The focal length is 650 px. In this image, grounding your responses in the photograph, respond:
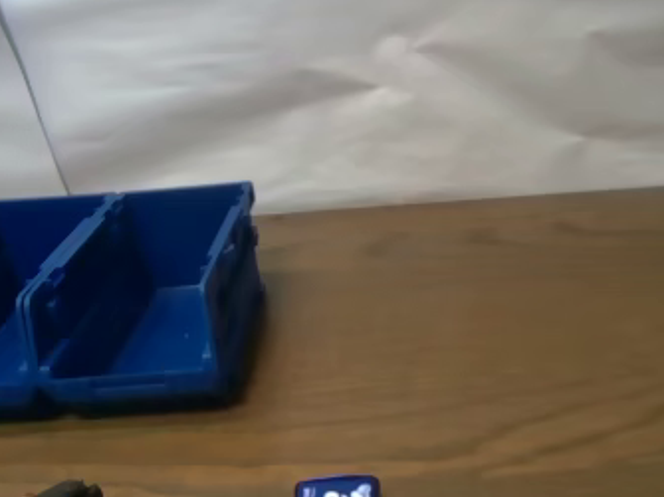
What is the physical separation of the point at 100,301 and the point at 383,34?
0.305 meters

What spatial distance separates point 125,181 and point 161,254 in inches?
5.62

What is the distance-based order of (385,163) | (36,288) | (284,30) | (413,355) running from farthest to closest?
(385,163) > (284,30) > (413,355) > (36,288)

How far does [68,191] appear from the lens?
0.627m

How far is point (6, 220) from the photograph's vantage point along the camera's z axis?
50.1 centimetres

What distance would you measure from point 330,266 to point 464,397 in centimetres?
19.5

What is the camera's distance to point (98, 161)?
0.611 m

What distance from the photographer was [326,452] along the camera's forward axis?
34.2 cm

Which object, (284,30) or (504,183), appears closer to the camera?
(284,30)

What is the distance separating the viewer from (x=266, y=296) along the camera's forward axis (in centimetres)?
50.0

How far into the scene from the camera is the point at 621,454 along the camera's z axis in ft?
1.017

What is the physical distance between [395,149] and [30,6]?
31.0cm

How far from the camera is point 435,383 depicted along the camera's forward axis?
0.382m

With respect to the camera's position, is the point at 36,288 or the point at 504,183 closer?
the point at 36,288

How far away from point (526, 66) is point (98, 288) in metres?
0.383

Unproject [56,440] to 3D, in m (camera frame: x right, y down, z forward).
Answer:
(-0.153, 0.109, 0.380)

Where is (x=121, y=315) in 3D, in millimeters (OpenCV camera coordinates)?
(-141, 47, 461)

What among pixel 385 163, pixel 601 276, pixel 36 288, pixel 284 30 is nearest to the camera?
pixel 36 288

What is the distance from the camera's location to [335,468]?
0.331 m

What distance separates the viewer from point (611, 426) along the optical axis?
1.076ft

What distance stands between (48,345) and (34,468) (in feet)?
0.217

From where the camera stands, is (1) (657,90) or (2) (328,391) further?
(1) (657,90)

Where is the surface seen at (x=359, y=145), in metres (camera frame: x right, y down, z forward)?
(0.027, -0.092, 0.593)
